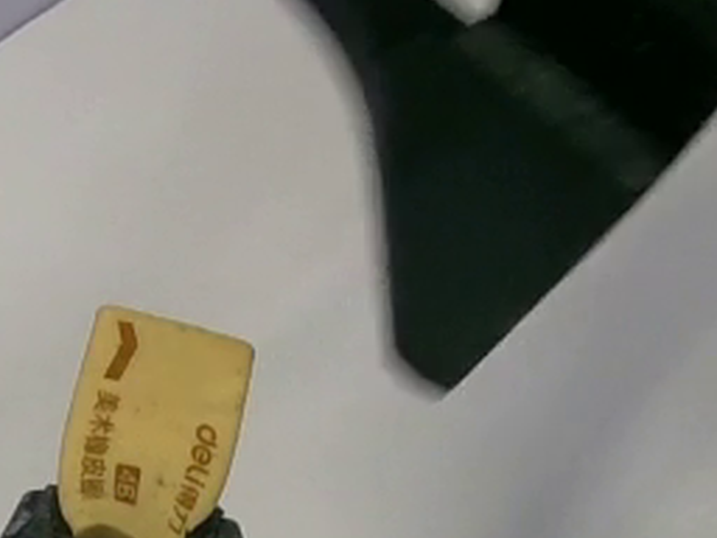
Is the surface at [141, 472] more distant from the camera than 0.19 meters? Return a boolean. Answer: False
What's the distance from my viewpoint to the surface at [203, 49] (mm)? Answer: Its depth is about 711 millimeters.
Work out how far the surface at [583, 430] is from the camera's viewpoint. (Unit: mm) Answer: Roughly 565 millimeters from the viewpoint.
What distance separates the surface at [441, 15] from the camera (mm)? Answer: Around 239 millimeters.
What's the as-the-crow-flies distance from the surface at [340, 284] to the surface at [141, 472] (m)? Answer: Close to 0.48 meters.
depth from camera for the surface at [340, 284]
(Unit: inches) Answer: About 24 inches from the camera.
